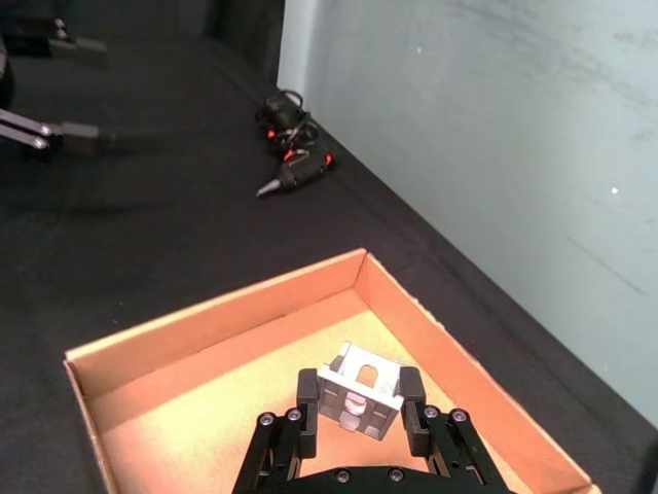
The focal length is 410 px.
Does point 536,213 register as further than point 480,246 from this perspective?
No

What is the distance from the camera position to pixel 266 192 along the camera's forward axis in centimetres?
39.8

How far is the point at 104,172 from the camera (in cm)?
36.0

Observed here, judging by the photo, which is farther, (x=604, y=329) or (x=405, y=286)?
(x=604, y=329)

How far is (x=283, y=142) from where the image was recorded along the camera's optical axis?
42.8 centimetres

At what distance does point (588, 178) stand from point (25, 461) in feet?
2.071

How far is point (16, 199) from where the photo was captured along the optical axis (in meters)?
0.311

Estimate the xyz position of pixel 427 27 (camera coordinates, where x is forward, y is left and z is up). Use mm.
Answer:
(687, -169, 377)

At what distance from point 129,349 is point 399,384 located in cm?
14.6

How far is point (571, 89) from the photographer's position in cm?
52.9

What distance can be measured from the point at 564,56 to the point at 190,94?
48.9cm

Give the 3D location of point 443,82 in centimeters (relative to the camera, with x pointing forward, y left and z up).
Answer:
(68.5, -19.6, 28.1)

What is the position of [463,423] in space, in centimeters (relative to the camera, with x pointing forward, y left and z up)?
(13.8, -4.6, -6.0)

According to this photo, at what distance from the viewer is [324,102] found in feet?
3.179

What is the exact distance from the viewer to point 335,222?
1.281ft

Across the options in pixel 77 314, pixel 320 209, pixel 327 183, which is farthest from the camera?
pixel 327 183

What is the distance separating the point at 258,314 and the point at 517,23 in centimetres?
56.1

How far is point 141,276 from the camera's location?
0.948 ft

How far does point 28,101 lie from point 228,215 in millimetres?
259

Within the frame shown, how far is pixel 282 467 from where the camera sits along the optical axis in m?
0.119

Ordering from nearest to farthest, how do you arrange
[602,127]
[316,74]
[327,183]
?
[327,183]
[602,127]
[316,74]

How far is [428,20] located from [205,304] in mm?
658

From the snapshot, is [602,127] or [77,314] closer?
[77,314]
